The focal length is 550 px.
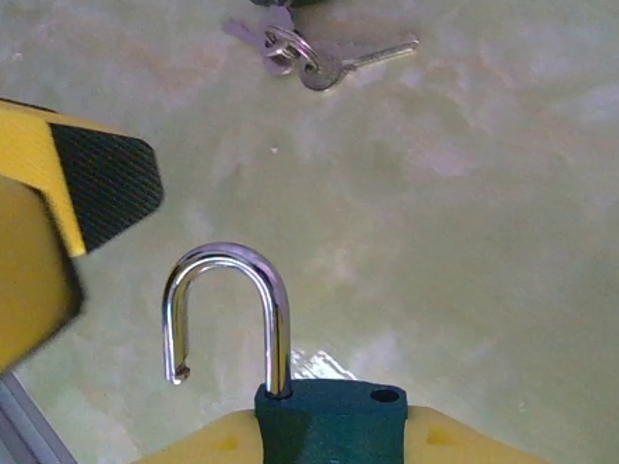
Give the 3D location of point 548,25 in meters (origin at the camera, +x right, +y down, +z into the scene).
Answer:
(0.064, -0.055, 0.142)

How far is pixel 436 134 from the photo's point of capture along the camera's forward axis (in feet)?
0.508

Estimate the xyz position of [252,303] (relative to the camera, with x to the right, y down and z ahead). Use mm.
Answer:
(-19, 24, 181)

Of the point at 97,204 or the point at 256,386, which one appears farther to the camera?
the point at 256,386

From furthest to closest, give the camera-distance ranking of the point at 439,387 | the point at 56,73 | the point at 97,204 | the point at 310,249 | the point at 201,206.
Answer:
the point at 56,73 → the point at 201,206 → the point at 310,249 → the point at 439,387 → the point at 97,204

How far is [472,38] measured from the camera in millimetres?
152

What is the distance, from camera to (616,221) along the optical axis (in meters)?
0.130

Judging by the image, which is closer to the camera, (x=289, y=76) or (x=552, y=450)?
(x=552, y=450)

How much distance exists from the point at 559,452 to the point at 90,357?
17.2 centimetres

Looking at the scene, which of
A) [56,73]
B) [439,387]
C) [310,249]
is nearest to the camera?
[439,387]

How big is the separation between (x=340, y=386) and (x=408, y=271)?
69 mm

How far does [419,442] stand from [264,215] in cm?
11.5

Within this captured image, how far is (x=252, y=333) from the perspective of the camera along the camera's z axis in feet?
0.592

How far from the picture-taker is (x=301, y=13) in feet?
0.600

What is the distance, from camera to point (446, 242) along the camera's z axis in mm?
151

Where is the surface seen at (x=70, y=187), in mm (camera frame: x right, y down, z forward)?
(-51, -9, 116)

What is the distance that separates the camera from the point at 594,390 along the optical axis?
0.129m

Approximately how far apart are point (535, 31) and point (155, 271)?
0.150m

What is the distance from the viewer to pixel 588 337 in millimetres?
131

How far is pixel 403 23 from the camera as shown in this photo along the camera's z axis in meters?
0.164

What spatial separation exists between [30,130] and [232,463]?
81mm

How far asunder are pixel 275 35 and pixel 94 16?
10.9 cm

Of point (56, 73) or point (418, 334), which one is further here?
point (56, 73)
